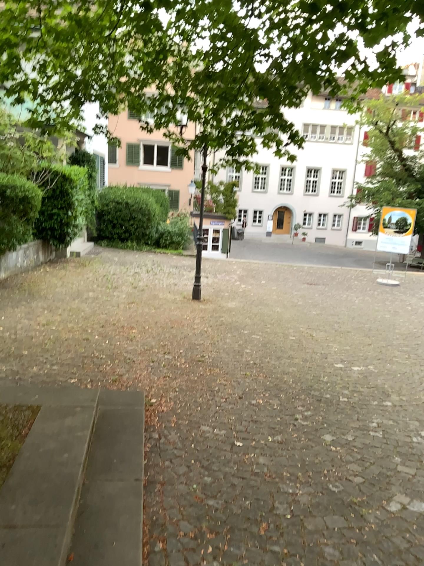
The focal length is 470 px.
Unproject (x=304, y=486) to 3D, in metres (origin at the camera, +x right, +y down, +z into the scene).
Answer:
(0.56, 1.25, 2.88)

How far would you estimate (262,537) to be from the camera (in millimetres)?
2395

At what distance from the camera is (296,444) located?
3.42 m

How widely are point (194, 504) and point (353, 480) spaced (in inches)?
41.7

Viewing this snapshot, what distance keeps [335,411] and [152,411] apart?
1.58m

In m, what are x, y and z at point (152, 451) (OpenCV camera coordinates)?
(-0.41, 1.15, 3.20)

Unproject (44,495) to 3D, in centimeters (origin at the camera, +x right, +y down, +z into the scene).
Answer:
(-79, 100, 220)

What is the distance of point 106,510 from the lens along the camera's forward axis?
2.36m

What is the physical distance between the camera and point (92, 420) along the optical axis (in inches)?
120

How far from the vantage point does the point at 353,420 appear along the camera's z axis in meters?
3.93

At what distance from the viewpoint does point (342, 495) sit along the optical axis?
2.81 m

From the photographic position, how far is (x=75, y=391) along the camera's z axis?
340 centimetres

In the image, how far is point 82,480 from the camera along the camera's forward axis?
2443mm

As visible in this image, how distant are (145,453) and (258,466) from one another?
29.7 inches

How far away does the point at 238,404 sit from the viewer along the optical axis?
411 centimetres
